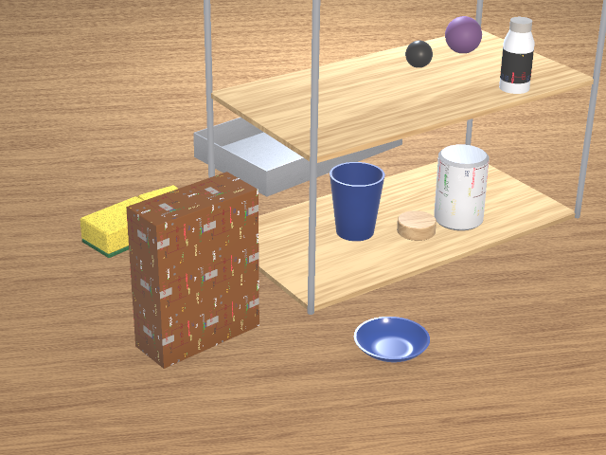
Question: Depth to the bottle @ <517, 57>, please. (Unit: centimetres)
Answer: about 164 cm

Question: For this image, is the surface at <192, 147> less than 100 cm away from the camera? (yes/no)
Answer: no

Question: From where this photo was taken, how far away is the cup @ <356, 199>, in centimetres?
Answer: about 170 cm

Question: Checking: how far is the box @ <194, 267> from my camera right now, in centimetres?
Answer: about 144 cm

